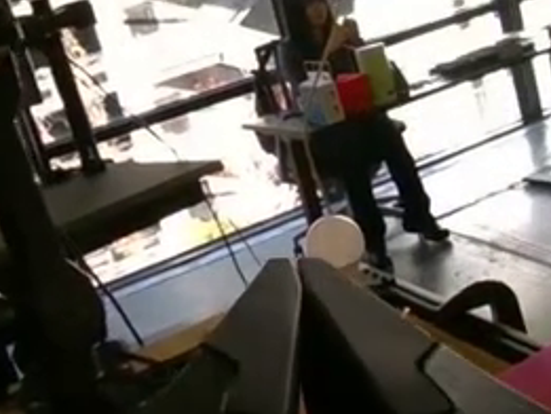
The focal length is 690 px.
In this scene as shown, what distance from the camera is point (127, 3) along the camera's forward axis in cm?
355.5

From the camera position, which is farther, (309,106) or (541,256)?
(541,256)

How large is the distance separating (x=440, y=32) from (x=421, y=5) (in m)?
0.223

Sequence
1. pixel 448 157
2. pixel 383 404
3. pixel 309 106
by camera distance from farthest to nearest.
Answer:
1. pixel 448 157
2. pixel 309 106
3. pixel 383 404

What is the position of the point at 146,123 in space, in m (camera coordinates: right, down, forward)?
(-0.696, -0.452, 3.644)

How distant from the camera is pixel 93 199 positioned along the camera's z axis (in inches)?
47.21

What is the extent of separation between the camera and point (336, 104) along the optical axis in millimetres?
2498

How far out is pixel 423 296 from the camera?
78.2 centimetres

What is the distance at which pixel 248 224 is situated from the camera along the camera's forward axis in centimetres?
387.8

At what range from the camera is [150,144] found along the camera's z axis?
3642mm

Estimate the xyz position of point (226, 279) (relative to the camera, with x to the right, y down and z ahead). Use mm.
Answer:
(-257, 374, 3589)

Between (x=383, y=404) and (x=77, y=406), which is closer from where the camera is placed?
(x=383, y=404)

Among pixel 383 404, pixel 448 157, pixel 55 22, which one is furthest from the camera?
pixel 448 157

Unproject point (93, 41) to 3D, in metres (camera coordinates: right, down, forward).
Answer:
(-0.960, -0.877, 3.522)

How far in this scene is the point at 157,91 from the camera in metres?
3.637

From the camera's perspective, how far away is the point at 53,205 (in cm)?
124.0

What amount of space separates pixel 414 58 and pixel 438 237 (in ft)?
4.873

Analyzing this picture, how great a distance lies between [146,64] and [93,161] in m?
2.257

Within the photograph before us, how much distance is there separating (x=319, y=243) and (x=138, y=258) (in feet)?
10.256

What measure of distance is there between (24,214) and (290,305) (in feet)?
1.974

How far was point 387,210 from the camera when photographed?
3.584 meters

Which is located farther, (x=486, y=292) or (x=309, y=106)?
(x=309, y=106)

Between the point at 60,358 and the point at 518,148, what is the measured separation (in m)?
3.925
